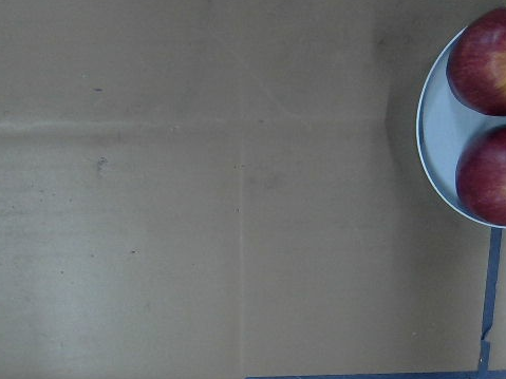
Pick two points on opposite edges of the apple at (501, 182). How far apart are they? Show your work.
True size ~ 7.7 cm
Endpoints: (501, 127), (501, 225)
Size in pixels = 225 - 127 = 98 px
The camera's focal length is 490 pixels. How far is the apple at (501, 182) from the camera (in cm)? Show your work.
Distance from the camera = focal length * true size / size in pixels = 490 * 7.7 / 98 = 38.5 cm
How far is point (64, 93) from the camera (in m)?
0.409
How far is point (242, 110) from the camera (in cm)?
41.6
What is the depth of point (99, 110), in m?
0.413
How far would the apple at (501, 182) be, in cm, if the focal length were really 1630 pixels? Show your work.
Distance from the camera = focal length * true size / size in pixels = 1630 * 7.7 / 98 = 128.1 cm
